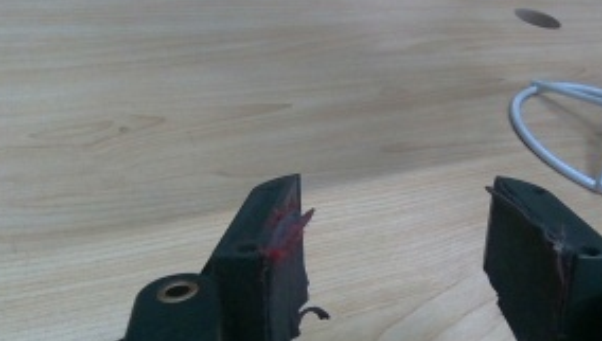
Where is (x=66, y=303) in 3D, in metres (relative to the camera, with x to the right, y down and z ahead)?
(-0.081, 0.047, 0.168)

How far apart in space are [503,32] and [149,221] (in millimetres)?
370

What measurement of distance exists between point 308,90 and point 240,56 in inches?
2.27

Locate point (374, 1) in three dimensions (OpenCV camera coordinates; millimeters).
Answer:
(70, -160, 440)

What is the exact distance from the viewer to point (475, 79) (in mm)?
338

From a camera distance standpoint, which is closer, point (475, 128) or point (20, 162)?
point (20, 162)

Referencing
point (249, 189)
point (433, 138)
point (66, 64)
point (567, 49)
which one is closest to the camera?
point (249, 189)

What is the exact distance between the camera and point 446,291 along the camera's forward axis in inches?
7.26

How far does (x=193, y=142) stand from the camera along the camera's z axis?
246mm

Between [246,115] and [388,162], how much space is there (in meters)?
0.085

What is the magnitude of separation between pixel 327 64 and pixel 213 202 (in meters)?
0.156

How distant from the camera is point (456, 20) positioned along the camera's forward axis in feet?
1.408

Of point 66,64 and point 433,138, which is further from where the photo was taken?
point 66,64

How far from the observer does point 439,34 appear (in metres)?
0.397

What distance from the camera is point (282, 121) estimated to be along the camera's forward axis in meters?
0.268

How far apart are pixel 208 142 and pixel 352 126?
0.083 m

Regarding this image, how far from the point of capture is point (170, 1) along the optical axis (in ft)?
1.253

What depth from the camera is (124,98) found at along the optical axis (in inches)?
10.65

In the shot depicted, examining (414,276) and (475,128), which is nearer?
(414,276)

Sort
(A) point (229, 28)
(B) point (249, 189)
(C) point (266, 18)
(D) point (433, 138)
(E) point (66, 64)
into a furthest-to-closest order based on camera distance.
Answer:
1. (C) point (266, 18)
2. (A) point (229, 28)
3. (E) point (66, 64)
4. (D) point (433, 138)
5. (B) point (249, 189)

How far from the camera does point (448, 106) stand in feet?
0.992

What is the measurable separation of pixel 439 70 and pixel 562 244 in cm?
29.3

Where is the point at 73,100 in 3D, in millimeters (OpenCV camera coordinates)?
(-121, -37, 264)
